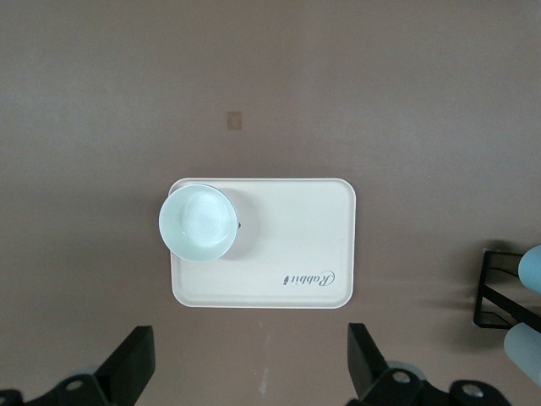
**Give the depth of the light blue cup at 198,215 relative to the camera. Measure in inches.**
Somewhere near 20.9 inches.

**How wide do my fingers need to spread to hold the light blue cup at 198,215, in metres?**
It's about 0.119 metres across.

